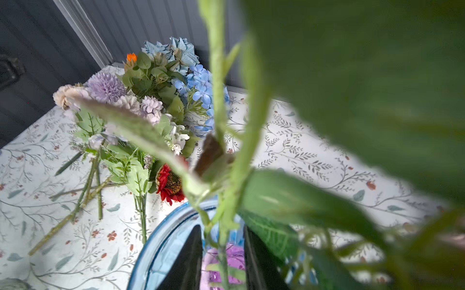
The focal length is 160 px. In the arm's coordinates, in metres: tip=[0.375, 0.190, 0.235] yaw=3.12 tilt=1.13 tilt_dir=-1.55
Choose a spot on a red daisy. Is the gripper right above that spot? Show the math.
Red daisy: at (168, 180)
Spot straight below the gripper: (222, 234)
Offset right in the image ≈ -0.115 m
Offset up in the image ≈ 0.116 m
Image right, in the arm's axes = (cos(yaw), sin(yaw)) = (cos(3.12), sin(3.12)) = (-1.000, 0.022)
Image up, in the arm's axes = (-sin(yaw), cos(yaw)) = (-0.022, -1.000)
Move = offset right × image right + offset up × image up = -0.115 × (-1.000, 0.022) + 0.116 × (-0.022, -1.000) = (0.112, -0.119) m
New position = tip + move = (0.375, 0.190) + (0.112, -0.119) = (0.487, 0.071) m
Length of the move = √(0.112² + (-0.119)²) = 0.163 m
Lined up (within 0.02 m)? 0.163 ≥ 0.02, so no
